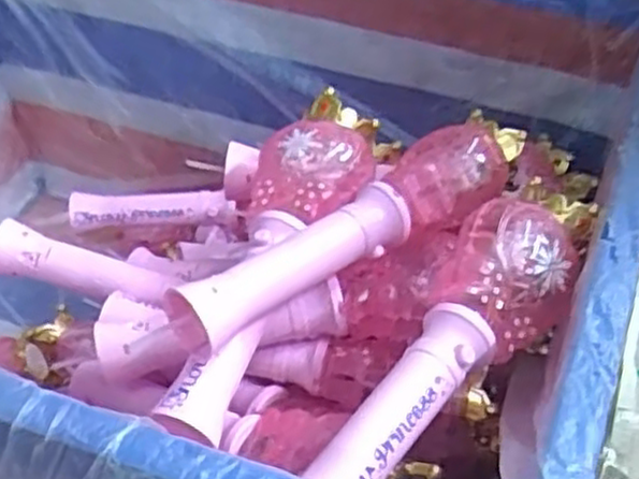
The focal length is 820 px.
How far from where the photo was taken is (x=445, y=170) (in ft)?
1.979

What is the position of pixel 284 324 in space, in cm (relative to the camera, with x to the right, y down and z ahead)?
(-2.6, 6.3, 60.0)

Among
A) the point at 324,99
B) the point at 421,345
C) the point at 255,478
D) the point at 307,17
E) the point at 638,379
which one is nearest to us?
the point at 255,478

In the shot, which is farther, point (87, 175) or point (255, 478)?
point (87, 175)

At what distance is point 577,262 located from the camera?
54.3 centimetres

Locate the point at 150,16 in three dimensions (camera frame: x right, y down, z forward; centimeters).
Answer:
(-18.9, -24.6, 94.3)

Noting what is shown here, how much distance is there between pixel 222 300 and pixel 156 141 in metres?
0.593

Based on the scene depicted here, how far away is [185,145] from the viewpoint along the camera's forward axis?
1.046 metres

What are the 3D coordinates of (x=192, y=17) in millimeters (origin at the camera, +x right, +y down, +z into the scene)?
(-139, -240, 924)

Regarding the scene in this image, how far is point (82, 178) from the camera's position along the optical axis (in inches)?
45.03

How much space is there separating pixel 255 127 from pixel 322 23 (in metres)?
0.169

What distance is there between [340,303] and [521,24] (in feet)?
1.143

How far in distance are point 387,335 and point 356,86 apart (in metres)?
0.390

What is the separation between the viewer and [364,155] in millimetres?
635

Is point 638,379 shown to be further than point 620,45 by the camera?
No

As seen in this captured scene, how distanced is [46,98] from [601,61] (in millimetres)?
684

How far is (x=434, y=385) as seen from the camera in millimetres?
477

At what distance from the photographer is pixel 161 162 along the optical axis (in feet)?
3.520

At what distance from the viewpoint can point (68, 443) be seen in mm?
376

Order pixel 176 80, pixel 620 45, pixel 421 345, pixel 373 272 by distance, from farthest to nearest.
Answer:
pixel 176 80 → pixel 620 45 → pixel 373 272 → pixel 421 345

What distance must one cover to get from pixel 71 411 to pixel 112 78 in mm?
714

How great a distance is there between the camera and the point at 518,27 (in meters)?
0.788

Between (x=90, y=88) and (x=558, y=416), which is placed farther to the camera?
(x=90, y=88)
